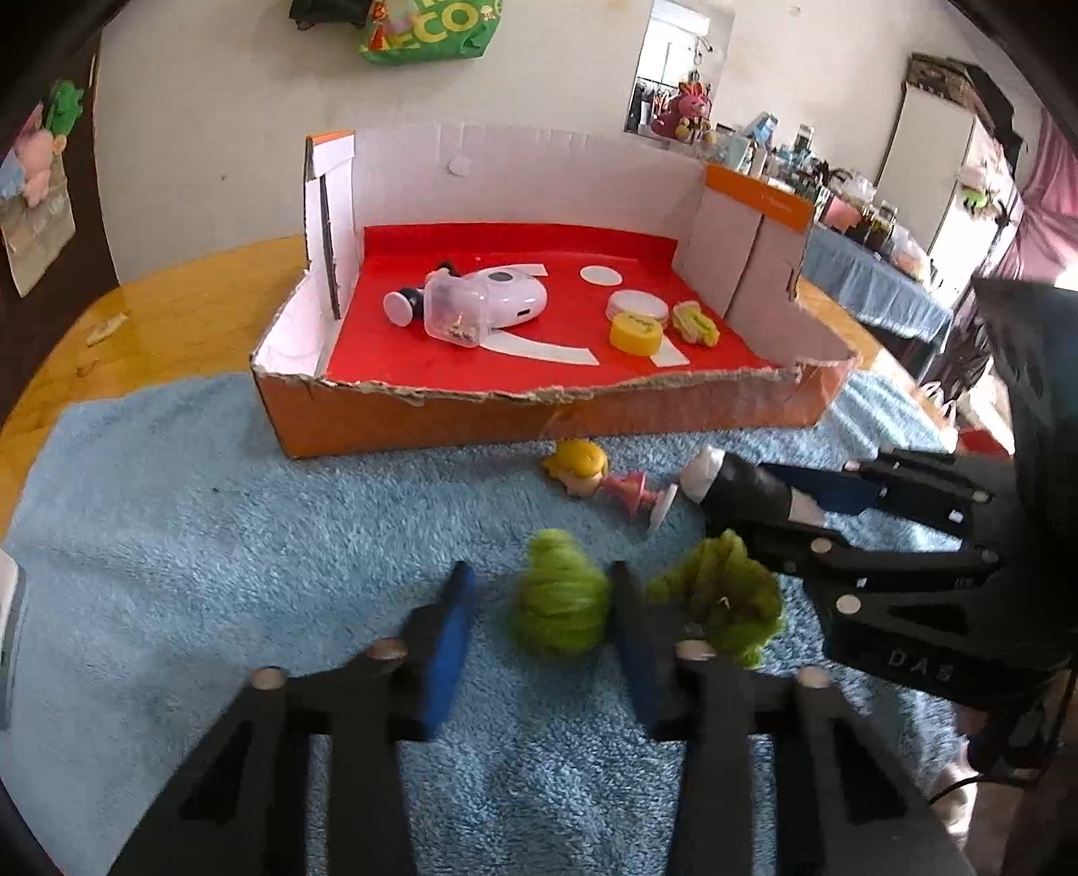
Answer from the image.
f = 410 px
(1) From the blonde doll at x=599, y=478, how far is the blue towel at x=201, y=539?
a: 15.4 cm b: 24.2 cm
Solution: a: 15.4 cm
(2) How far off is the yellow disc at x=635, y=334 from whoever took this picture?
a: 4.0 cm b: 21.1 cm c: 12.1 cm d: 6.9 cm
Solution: b: 21.1 cm
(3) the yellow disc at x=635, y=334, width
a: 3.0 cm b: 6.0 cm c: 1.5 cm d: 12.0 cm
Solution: a: 3.0 cm
